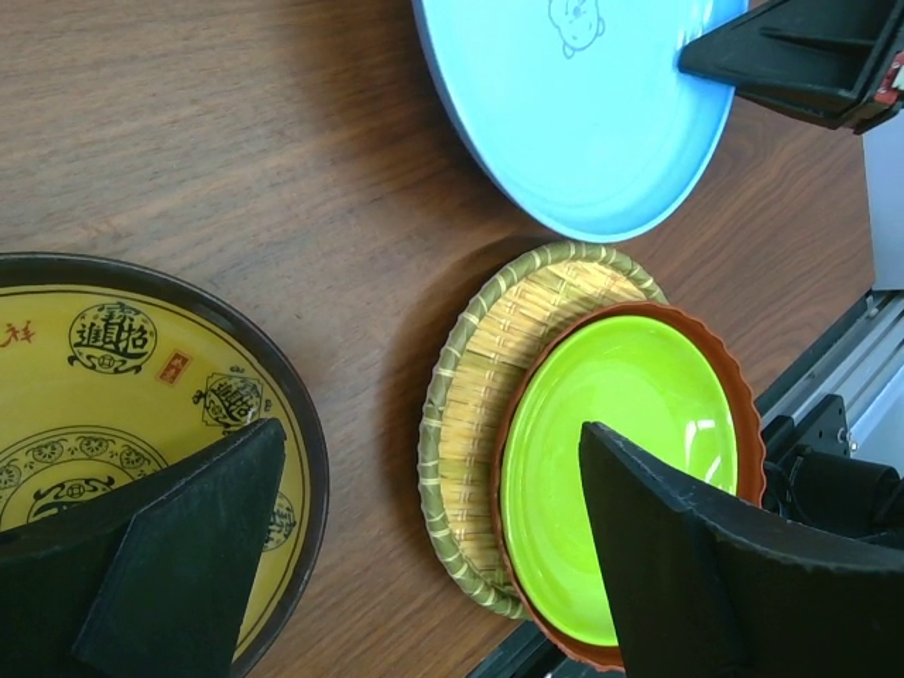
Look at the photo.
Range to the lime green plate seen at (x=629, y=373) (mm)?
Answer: 270
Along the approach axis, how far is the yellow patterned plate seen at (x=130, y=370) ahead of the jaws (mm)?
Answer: 25
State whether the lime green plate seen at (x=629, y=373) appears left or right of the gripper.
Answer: right
